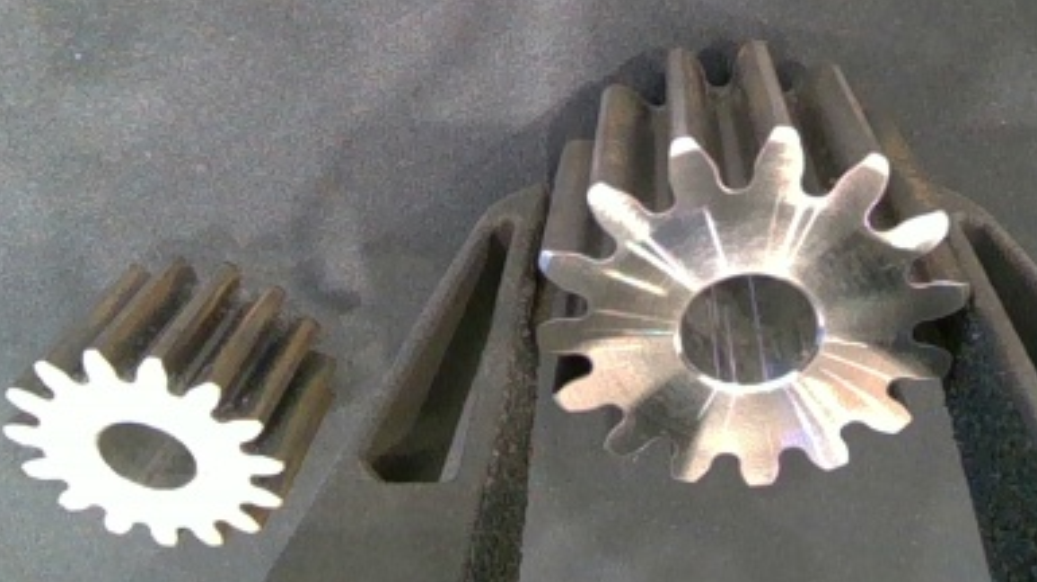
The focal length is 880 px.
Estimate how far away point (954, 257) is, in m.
0.10
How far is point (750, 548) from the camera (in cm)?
17.4
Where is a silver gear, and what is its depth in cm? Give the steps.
Pixel: (101, 402)
Edges: (11, 390), (274, 508)
Size in the image = √((274 − 11)² + (508 − 390)²) = 288 px
Physical size ≈ 4.1 cm
Depth = focal length × physical size / size in the image = 880 × 4.1 / 288 = 12.5 cm
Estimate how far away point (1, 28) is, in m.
0.12
